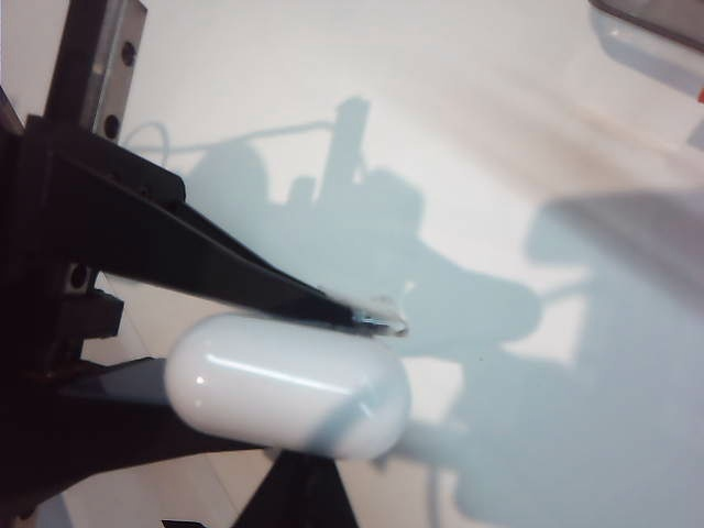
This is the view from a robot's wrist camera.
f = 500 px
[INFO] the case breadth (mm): 21
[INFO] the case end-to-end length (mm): 43
